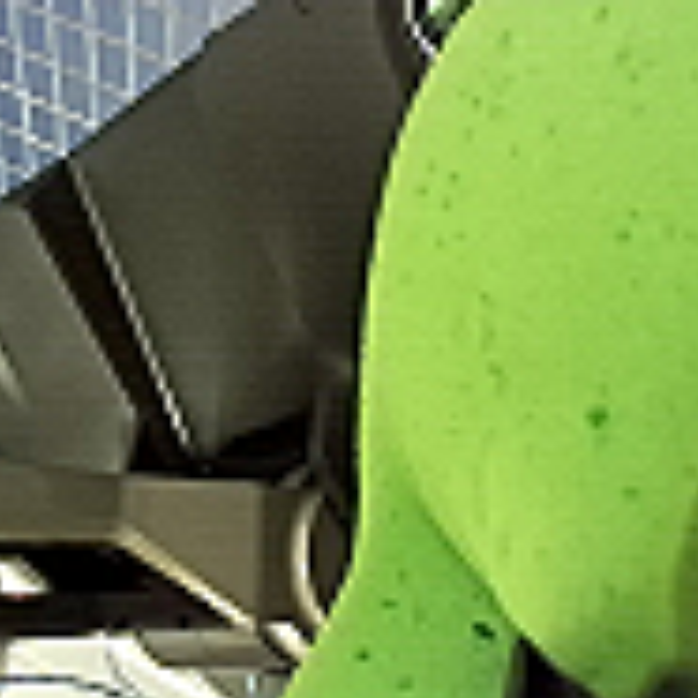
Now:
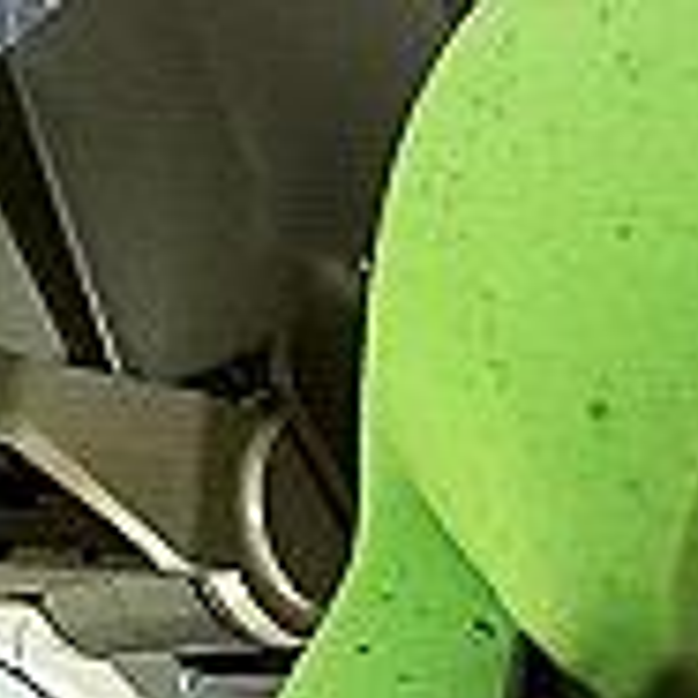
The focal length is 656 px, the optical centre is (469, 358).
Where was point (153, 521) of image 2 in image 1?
[226, 590]
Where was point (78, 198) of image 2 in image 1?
[137, 277]
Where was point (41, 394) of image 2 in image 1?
[137, 498]
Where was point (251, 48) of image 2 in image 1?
[279, 194]
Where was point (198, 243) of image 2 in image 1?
[242, 326]
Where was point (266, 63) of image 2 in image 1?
[292, 207]
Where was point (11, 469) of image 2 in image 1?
[118, 552]
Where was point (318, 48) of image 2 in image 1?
[335, 199]
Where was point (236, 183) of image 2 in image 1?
[271, 281]
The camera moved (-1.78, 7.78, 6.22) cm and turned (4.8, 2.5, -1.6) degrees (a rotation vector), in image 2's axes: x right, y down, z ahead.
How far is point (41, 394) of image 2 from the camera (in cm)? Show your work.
Same point in image 1: (137, 498)
Lens distortion: small
Corrected for the turn = (137, 498) rotated by (-4.8, -2.5, 1.6) degrees = (88, 551)
Shift in y = 551 − 394 = 157 px
Pixels from centre = 551 − 358 = 193 px
Depth = (focal length × move down − pixels from centre × move ahead) / shift = (656 × 7.78 − 193 × 6.22) / 157 = (5103.68 − 1200.46) / 157 = 3903.22 / 157 = 24.9 cm
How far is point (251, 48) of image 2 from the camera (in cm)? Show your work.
Same point in image 1: (279, 194)
Lens distortion: small
Corrected for the turn = (279, 194) rotated by (-4.8, -2.5, 1.6) degrees = (255, 244)
Shift in y = 244 − 48 = 196 px
Pixels from centre = 244 − 358 = -114 px
Depth = (focal length × move down − pixels from centre × move ahead) / shift = (656 × 7.78 − (-114) × 6.22) / 196 = (5103.68 − (-709.08)) / 196 = 5812.76 / 196 = 29.7 cm
